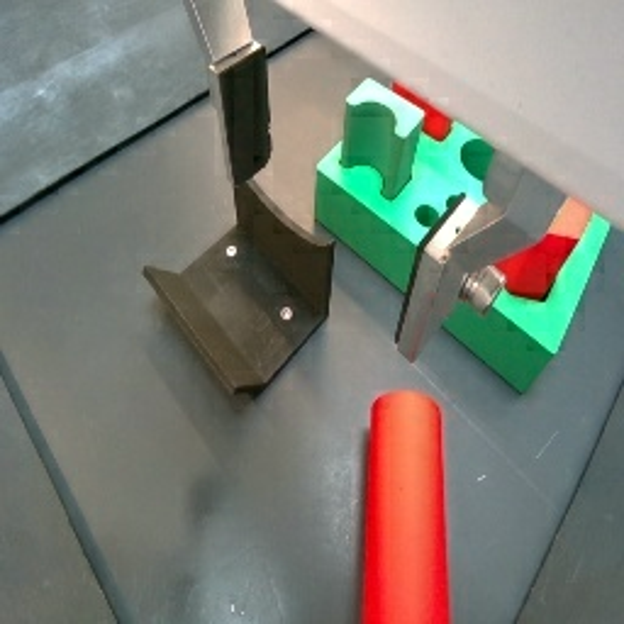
Estimate depth: point (147,330). Measure in inches.
It's about 13.1 inches away.
What distance is point (301,405) from the camera at in inches?
Roughly 12.0 inches.
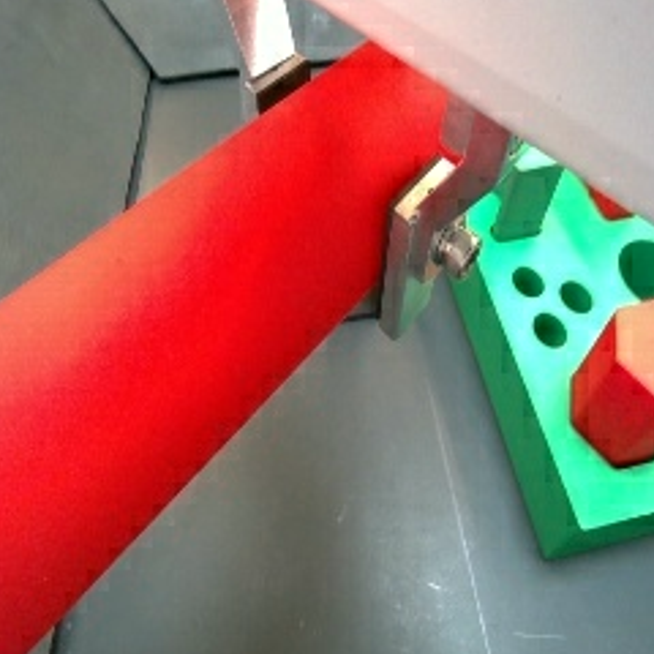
Estimate depth: point (181,630). Measure in inches.
It's about 9.7 inches away.
What distance is point (312,129) from the camera at in inches?
Roughly 4.8 inches.
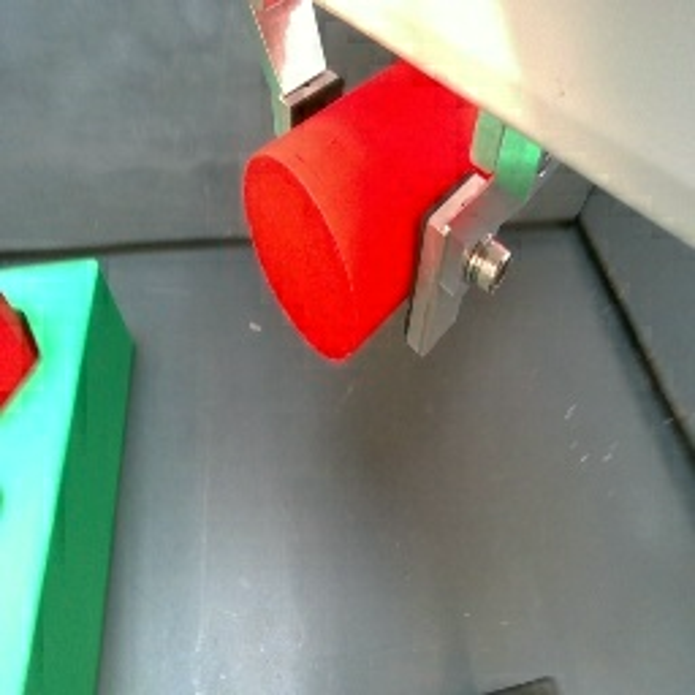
Estimate depth: point (272,443). Measure in inches.
It's about 8.7 inches away.
What distance is point (579,321) from the camera at in inches?
Roughly 10.4 inches.
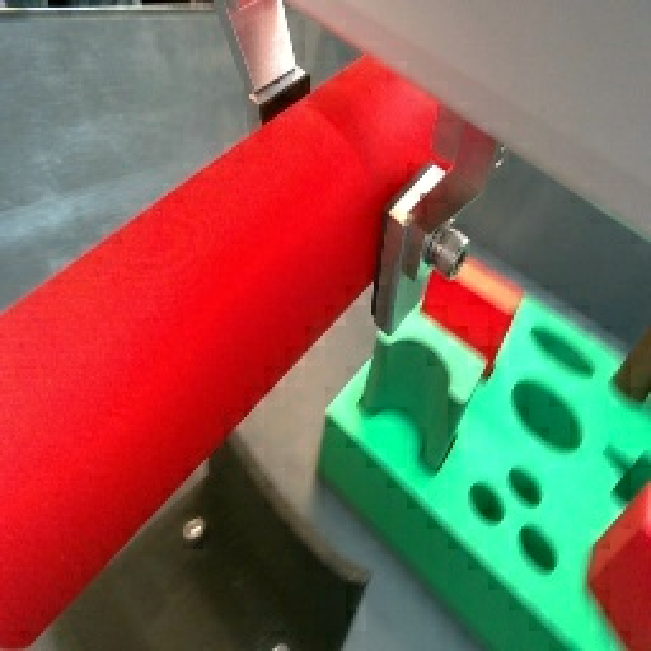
Estimate depth: point (286,80). Measure in inches.
It's about 5.4 inches away.
What distance is point (451,156) from the camera at in inches?
Roughly 4.2 inches.
